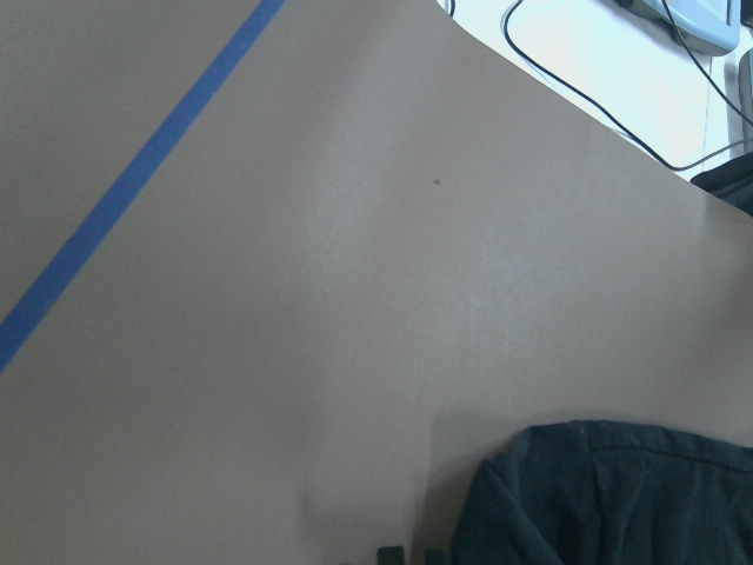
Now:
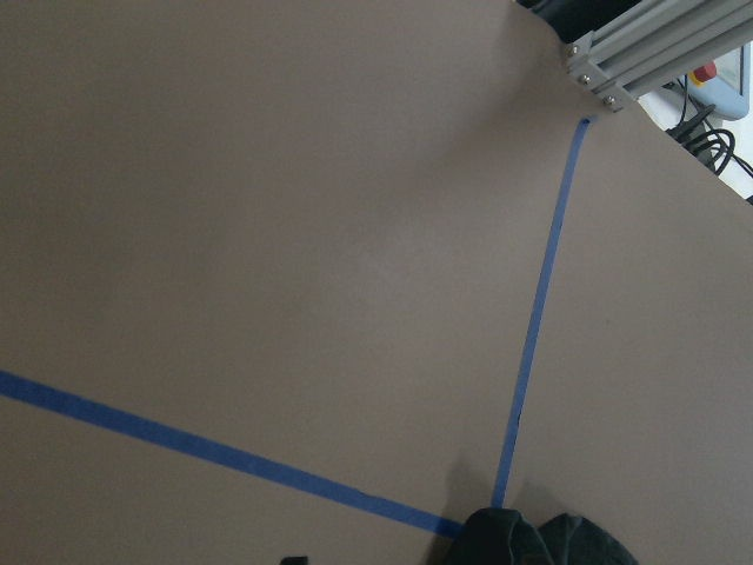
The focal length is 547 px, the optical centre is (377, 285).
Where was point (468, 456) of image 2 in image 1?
out of view
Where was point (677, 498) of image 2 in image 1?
out of view
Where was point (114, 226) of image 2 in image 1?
out of view
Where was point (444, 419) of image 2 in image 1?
out of view
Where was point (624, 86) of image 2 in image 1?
out of view
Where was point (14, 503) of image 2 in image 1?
out of view
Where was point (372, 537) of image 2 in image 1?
out of view
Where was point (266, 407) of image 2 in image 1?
out of view
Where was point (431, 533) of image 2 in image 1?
out of view
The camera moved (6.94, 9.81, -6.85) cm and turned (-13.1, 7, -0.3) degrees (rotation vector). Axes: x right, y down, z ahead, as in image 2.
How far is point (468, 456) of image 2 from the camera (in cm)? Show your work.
Same point in image 1: out of view, so can't triangulate
Estimated depth ≈ 34.9 cm
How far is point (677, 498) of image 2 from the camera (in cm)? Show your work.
Same point in image 1: out of view, so can't triangulate
Estimated depth ≈ 44.1 cm
